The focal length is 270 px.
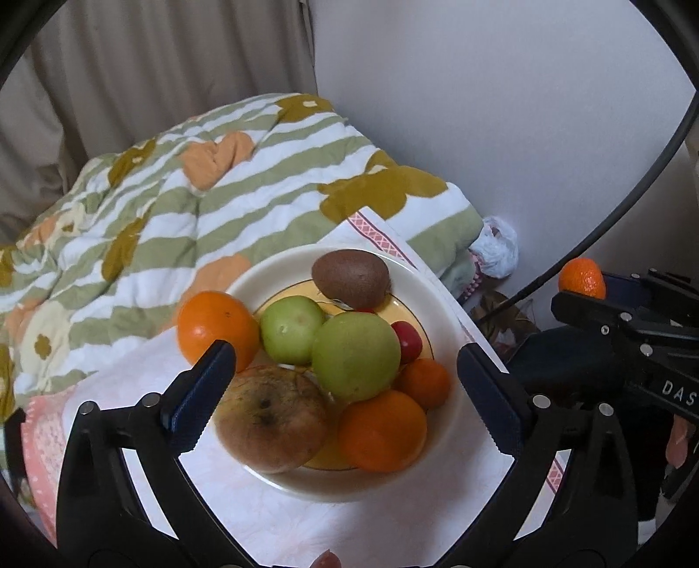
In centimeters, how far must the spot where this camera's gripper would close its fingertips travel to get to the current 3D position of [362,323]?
2.1

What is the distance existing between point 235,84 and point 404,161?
839mm

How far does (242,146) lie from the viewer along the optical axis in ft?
2.102

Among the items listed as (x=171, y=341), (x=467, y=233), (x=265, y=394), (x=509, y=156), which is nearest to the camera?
(x=265, y=394)

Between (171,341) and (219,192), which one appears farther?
(219,192)

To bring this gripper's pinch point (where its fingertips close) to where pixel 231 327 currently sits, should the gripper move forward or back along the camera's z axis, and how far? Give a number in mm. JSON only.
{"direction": "forward", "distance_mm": 19}

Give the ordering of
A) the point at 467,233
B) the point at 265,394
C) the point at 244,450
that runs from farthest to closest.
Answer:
the point at 467,233, the point at 265,394, the point at 244,450

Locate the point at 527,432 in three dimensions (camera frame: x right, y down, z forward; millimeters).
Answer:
(53, 48, 54)

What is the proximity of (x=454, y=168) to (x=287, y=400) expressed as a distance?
2.332ft

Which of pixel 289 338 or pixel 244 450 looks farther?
pixel 289 338

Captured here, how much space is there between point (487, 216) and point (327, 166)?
43.5 centimetres

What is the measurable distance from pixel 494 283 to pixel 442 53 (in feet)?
2.162

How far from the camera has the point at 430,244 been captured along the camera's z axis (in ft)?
1.356

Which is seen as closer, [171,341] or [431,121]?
[171,341]

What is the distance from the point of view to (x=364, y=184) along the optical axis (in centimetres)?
45.4

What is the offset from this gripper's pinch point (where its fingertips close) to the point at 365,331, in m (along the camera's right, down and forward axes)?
(0.010, 0.001, 0.015)

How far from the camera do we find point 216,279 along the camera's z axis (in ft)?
1.321

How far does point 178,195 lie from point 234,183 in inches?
5.74

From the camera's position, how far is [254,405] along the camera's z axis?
0.413 ft

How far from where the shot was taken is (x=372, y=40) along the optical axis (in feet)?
1.974

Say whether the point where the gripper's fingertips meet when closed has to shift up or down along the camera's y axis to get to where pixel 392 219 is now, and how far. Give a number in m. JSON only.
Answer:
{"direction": "up", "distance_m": 0.110}

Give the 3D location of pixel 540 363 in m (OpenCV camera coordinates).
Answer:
(0.352, 0.176, 0.376)

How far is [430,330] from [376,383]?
0.280ft

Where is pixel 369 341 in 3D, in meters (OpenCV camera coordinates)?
(0.012, 0.040, 0.143)

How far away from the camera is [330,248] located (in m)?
0.225

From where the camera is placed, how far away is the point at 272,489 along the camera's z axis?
14.6 centimetres

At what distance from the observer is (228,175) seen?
0.615 metres
